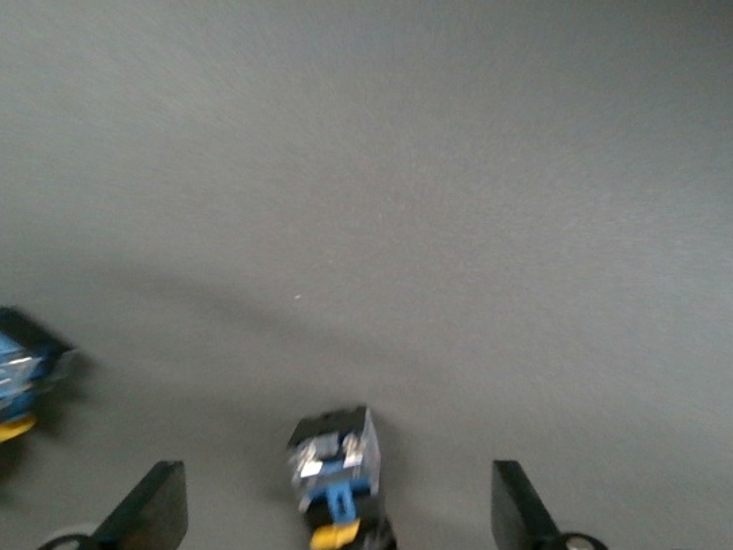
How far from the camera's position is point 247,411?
21.8cm

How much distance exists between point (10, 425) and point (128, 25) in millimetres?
166

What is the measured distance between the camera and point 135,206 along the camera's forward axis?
8.48 inches

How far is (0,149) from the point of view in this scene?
21.5 centimetres

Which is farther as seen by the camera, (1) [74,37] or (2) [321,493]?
(1) [74,37]

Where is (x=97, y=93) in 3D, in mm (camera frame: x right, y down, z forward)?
(-110, -74, 214)

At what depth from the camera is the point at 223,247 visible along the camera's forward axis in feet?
0.707

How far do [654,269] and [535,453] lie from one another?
3.59 inches

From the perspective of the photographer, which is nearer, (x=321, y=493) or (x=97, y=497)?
(x=321, y=493)

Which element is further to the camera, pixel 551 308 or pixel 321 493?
pixel 551 308

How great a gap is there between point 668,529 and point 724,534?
0.079 feet

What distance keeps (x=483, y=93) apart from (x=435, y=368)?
114 millimetres

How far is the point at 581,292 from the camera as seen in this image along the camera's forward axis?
0.216m

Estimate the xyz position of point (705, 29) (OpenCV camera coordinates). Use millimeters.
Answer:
(136, -99, 213)

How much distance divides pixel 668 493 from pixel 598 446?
37 mm

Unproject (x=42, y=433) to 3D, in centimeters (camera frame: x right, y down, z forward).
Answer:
(-13.9, 6.8, 21.9)

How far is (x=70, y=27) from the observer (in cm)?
21.3

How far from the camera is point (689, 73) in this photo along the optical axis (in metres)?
0.214

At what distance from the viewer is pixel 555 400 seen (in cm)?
21.8

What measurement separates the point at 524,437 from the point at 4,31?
0.272m

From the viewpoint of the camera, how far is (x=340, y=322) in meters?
0.217
